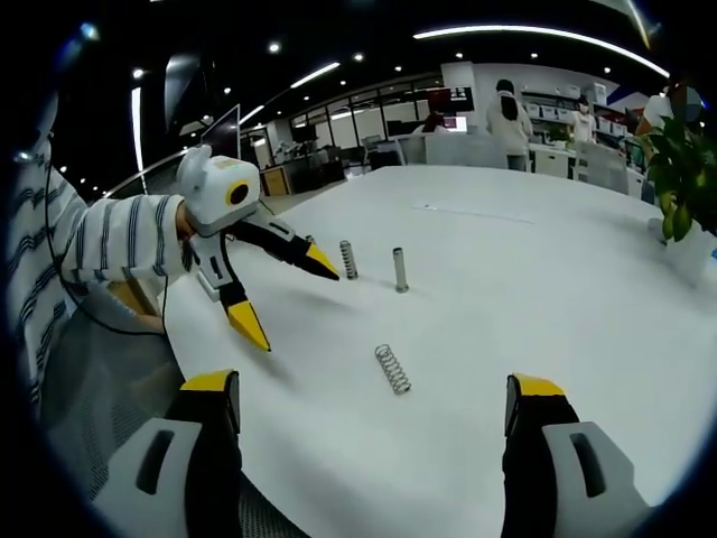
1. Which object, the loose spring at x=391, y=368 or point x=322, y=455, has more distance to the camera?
loose spring at x=391, y=368
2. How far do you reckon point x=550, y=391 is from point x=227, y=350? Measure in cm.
32.6
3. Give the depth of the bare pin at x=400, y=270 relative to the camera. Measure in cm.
28.6
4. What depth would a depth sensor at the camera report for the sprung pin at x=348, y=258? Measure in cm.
32.5
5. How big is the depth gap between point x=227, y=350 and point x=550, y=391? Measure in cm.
19.2
